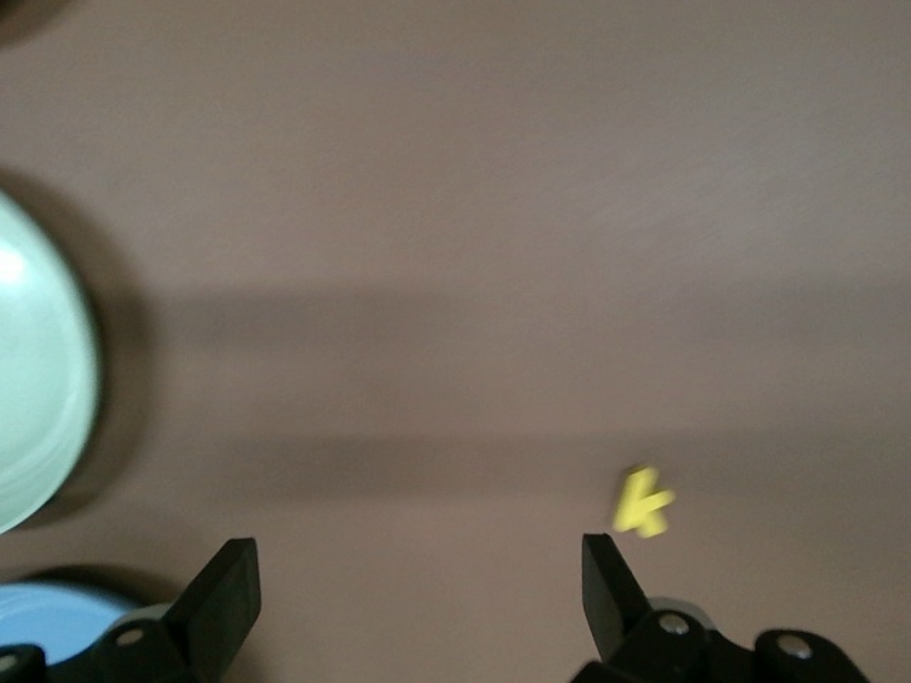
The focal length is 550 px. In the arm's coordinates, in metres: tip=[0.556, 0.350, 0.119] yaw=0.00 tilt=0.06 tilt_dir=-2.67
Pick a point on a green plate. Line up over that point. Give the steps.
Green plate: at (49, 342)
Spot straight below the gripper: (448, 424)
Error right in the image ~ -0.204 m
Error up in the image ~ 0.045 m
Image right, in the arm's axes = (cos(yaw), sin(yaw)) = (cos(0.00), sin(0.00)) = (1.000, 0.000)
Image up, in the arm's axes = (-sin(yaw), cos(yaw)) = (0.000, 1.000)
Move = error right * image right + error up * image up = -0.204 * (1.000, 0.000) + 0.045 * (0.000, 1.000) = (-0.204, 0.045) m
New position = tip + move = (0.556, 0.350) + (-0.204, 0.045) = (0.352, 0.395) m
Length of the move = sqrt((-0.204)**2 + 0.045**2) = 0.209 m
Lined up to begin with (within 0.02 m)? 0.209 >= 0.02, so no
